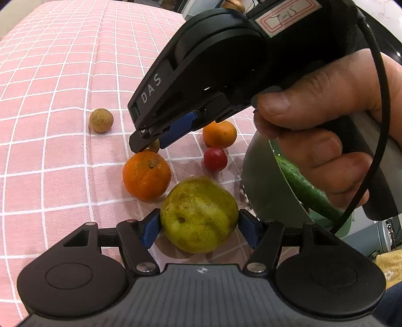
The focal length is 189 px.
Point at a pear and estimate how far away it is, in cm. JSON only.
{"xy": [198, 214], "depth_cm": 11.7}
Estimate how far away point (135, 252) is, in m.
0.070
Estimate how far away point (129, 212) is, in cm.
16.2
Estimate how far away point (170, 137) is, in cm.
18.0
